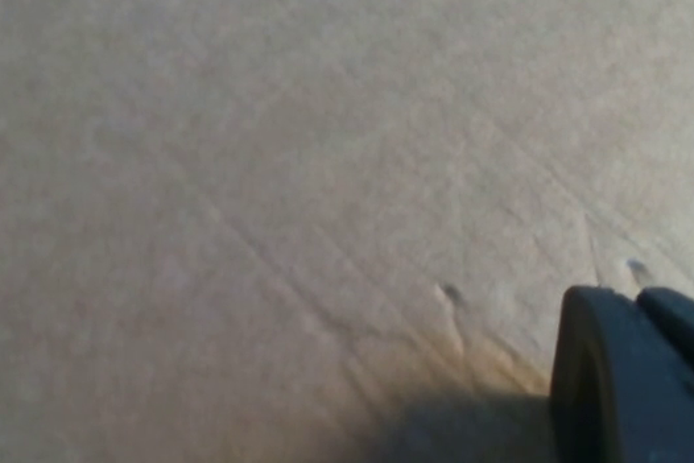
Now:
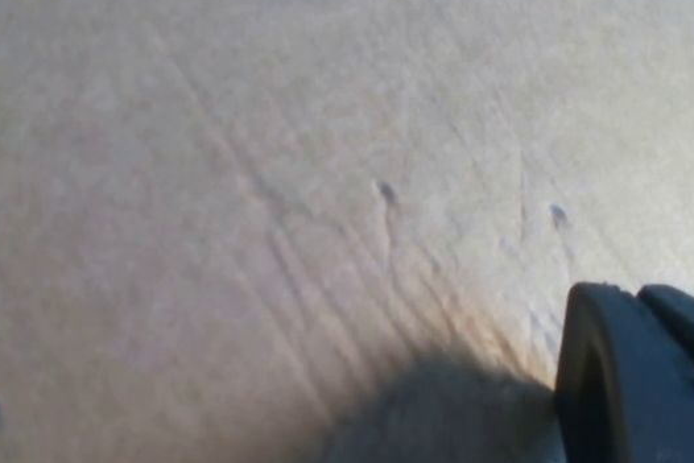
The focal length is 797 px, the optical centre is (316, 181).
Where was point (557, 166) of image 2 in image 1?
[627, 219]
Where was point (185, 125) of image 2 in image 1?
[249, 282]
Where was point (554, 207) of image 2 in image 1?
[632, 262]
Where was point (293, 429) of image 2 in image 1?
out of view
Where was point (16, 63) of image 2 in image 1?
[96, 268]
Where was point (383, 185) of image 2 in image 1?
[446, 287]
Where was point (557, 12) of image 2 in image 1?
[599, 60]
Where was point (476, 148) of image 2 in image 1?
[536, 224]
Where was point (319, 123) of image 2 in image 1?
[373, 244]
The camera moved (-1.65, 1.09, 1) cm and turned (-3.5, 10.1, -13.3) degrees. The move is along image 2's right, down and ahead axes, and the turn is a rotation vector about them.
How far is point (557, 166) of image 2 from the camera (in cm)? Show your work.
Same point in image 1: (627, 219)
Lens distortion: small
Corrected for the turn = (627, 219) rotated by (3.5, -10.1, 13.3) degrees = (464, 221)
Parallax in x = 464 - 557 = -93 px
Pixels from centre = 464 - 316 = 148 px
Depth = (focal length · move right - pixels from centre · move ahead) / parallax = (797 · (-1.65) - 148 · 1) / (-93) = (-1315.05 - 148) / (-93) = -1463.05 / (-93) = 15.7 cm
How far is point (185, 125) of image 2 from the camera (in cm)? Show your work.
Same point in image 1: (249, 282)
Lens distortion: small
Corrected for the turn = (249, 282) rotated by (3.5, -10.1, 13.3) degrees = (89, 201)
Parallax in x = 89 - 185 = -96 px
Pixels from centre = 89 - 316 = -227 px
Depth = (focal length · move right - pixels from centre · move ahead) / parallax = (797 · (-1.65) - (-227) · 1) / (-96) = (-1315.05 - (-227)) / (-96) = -1088.05 / (-96) = 11.3 cm
